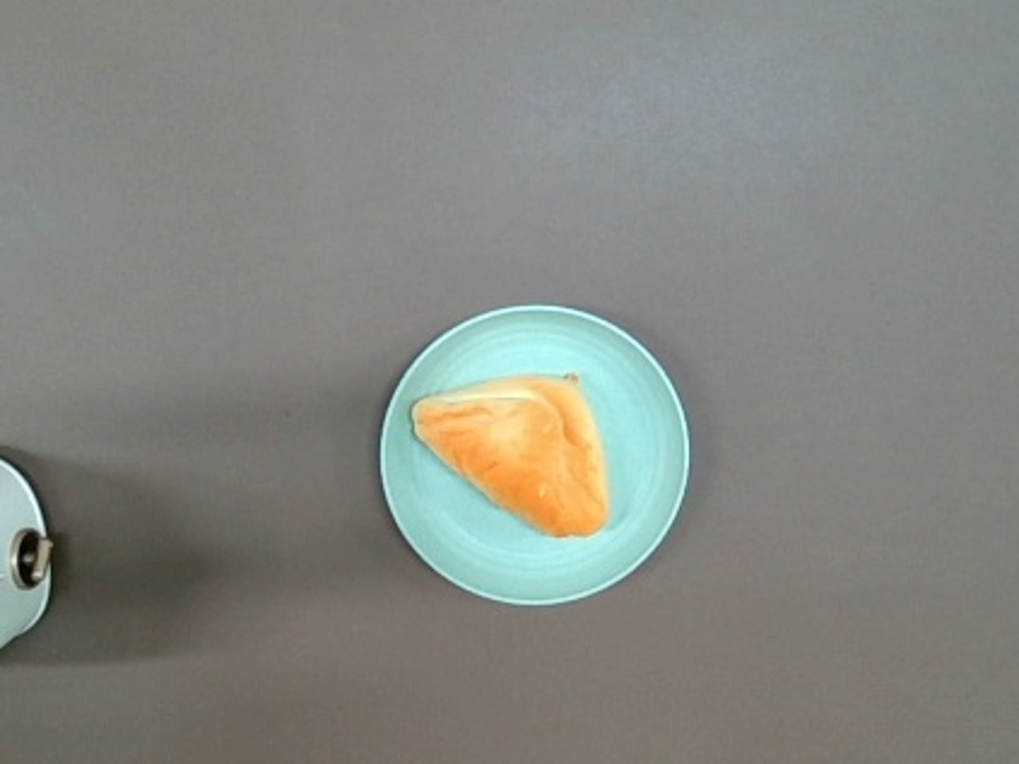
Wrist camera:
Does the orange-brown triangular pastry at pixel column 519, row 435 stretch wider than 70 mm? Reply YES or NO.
YES

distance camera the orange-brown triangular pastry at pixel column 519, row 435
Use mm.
about 570 mm

